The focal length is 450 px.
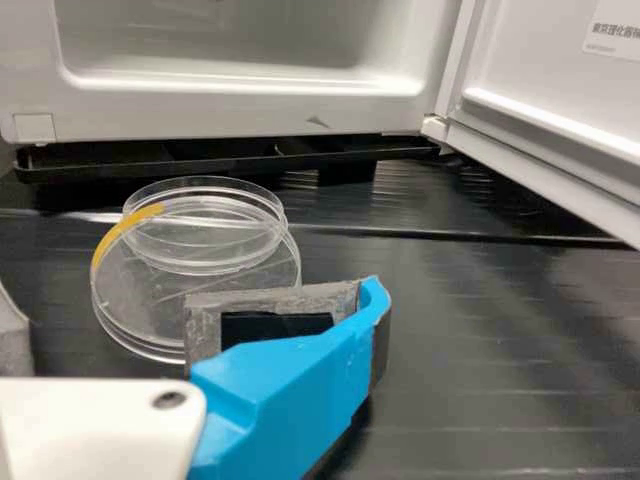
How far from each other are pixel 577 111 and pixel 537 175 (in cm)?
4.3

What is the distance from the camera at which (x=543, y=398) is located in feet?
0.614

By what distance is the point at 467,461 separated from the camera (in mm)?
157

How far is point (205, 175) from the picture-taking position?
322mm

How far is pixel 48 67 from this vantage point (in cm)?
26.3

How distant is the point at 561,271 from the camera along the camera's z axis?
0.926 ft

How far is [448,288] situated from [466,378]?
0.070m

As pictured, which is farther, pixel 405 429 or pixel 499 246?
pixel 499 246

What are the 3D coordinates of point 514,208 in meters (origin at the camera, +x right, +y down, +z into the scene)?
(0.157, -0.025, 0.356)

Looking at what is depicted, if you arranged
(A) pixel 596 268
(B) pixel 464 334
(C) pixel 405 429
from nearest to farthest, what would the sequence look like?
(C) pixel 405 429 < (B) pixel 464 334 < (A) pixel 596 268

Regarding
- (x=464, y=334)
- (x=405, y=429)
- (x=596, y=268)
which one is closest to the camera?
(x=405, y=429)

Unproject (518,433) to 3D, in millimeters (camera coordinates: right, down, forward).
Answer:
(76, 73, 170)

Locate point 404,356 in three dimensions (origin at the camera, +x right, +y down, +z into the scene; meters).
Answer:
(0.040, 0.052, 0.201)

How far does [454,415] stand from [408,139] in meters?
0.284

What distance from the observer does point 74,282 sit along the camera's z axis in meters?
0.226

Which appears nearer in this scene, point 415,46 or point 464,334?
point 464,334

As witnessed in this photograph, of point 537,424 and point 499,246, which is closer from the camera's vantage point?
point 537,424

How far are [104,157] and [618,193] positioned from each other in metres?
0.311

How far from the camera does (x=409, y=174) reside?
15.93 inches

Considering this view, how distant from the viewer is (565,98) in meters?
0.264

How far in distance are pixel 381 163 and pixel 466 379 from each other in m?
0.267

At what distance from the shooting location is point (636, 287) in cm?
27.3

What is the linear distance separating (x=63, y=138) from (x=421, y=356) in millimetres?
249
